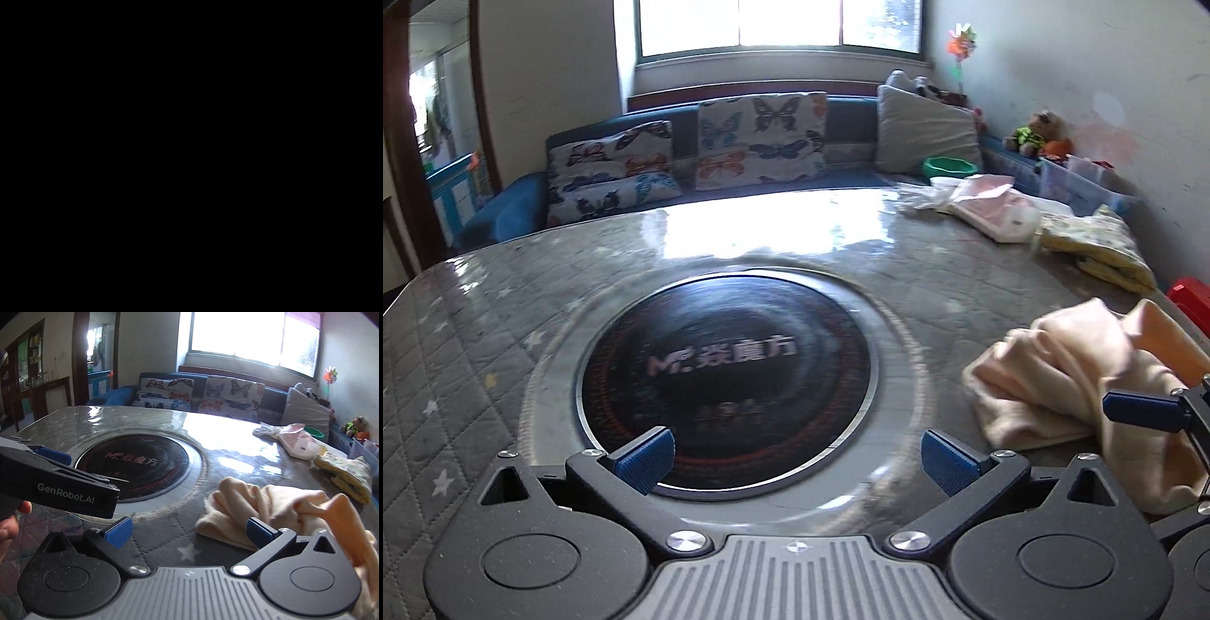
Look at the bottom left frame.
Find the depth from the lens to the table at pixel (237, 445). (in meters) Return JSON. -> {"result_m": 0.405}
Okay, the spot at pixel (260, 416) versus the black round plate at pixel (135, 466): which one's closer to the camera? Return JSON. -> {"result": "black round plate at pixel (135, 466)"}
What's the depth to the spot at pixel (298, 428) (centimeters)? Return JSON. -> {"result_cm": 38.8}
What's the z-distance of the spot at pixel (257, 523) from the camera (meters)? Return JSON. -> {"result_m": 0.115}
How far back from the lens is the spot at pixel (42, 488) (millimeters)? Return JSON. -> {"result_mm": 66}
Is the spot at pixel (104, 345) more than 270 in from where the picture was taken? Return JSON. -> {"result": false}
